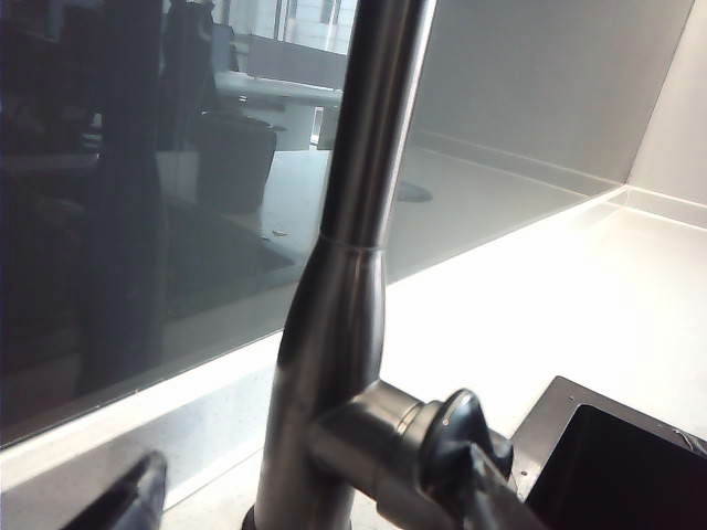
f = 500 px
tcp to the faucet along the approach axis, how far
Give it in centimetres. Leave out the unit.
Answer:
6
